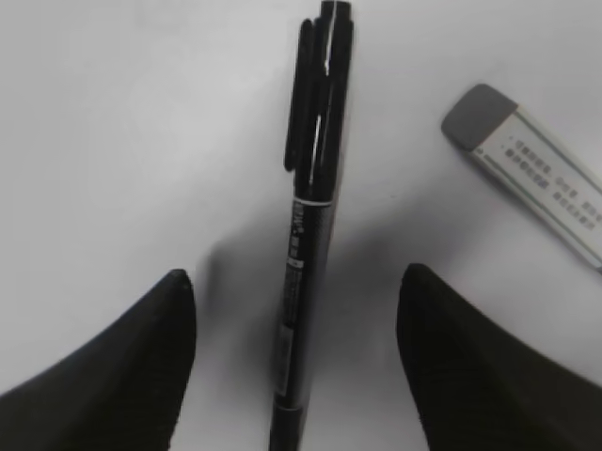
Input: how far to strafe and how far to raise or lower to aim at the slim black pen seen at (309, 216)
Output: 0.3 centimetres to the right and 2.5 centimetres up
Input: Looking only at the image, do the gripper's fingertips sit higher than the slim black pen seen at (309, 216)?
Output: no
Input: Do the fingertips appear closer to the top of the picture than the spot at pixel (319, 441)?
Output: yes
